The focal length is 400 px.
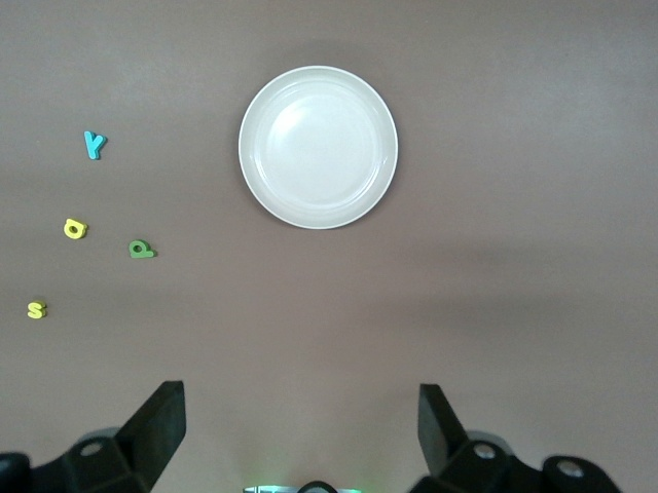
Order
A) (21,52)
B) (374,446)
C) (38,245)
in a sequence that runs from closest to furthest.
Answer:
(21,52)
(38,245)
(374,446)

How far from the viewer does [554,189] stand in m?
0.530

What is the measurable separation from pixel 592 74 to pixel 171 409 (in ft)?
1.947

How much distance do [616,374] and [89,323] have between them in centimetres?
78.8

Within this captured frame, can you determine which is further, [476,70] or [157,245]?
[157,245]

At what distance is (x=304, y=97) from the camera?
49.5 centimetres

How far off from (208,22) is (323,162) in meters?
0.219

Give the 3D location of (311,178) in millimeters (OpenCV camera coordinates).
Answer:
(-27, -91, 521)

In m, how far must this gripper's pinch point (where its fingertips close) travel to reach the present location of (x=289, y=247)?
0.393

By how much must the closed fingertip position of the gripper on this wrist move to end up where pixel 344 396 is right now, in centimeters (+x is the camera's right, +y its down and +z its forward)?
(3.1, 16.8, 44.2)

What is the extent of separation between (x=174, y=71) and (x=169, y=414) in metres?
0.475

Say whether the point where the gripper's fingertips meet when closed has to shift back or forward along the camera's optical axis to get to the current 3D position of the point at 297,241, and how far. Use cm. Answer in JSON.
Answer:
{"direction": "forward", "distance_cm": 38.3}

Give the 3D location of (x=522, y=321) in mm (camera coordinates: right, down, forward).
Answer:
(278, 108, 575)

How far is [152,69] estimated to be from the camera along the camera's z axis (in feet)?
1.615

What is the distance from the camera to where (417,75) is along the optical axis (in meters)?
0.496

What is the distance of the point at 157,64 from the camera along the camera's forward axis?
491 millimetres

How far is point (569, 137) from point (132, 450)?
58.0 centimetres

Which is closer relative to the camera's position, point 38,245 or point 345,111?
point 345,111

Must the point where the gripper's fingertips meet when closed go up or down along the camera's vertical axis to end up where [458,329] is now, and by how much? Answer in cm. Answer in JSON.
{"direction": "down", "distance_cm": 5.8}

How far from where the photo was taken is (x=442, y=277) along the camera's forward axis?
1.833 ft

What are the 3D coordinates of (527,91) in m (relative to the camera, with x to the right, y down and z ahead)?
(0.249, -0.198, 0.501)

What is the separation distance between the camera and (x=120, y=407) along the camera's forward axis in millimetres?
610

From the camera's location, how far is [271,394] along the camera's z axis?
1.985 feet

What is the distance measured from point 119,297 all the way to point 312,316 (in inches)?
10.89

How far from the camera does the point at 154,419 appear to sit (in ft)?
0.404

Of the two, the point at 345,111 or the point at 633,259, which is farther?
the point at 633,259

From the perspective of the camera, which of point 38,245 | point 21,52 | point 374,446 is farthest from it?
point 374,446
